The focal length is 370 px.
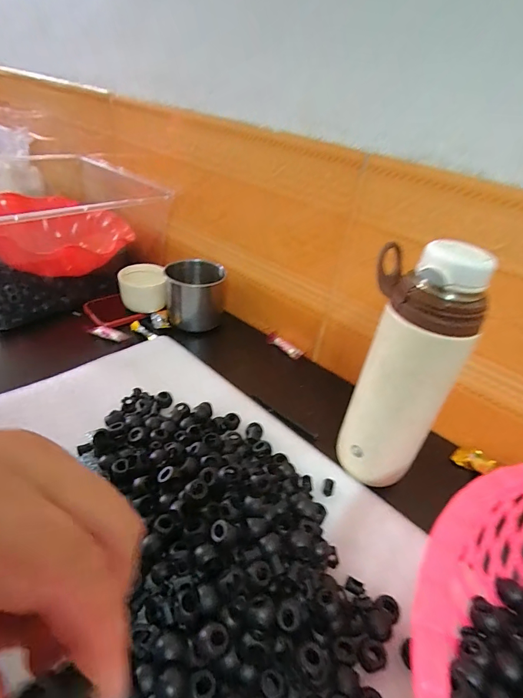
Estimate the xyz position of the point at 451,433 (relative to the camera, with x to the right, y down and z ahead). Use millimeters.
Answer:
(208, 93, 408)

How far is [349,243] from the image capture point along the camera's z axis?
0.409m

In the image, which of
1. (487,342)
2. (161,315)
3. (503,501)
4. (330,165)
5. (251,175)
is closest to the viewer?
(503,501)

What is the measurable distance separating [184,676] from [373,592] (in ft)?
0.450

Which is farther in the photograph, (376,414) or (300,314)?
(300,314)

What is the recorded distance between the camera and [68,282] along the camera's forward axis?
53.3 centimetres

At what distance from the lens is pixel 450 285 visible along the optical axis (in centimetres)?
24.1

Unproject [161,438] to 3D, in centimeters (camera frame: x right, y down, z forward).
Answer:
(-9.0, 8.0, 33.2)

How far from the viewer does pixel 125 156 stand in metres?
0.685

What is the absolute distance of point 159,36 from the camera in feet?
1.521

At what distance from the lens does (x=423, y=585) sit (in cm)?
17.9

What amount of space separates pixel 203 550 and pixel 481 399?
306mm

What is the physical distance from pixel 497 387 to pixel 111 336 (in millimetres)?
443

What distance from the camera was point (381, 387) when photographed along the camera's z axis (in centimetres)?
29.8

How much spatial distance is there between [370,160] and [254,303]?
9.35 inches

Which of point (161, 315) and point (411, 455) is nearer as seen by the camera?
point (411, 455)

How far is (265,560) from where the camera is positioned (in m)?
0.248

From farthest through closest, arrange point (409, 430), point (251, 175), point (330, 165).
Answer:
1. point (251, 175)
2. point (330, 165)
3. point (409, 430)

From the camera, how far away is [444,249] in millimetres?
251

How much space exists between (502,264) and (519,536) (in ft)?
0.709

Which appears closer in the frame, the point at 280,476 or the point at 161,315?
the point at 280,476

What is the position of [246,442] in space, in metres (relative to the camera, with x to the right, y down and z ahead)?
(-0.014, 0.088, 0.349)

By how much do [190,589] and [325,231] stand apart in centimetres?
36.1
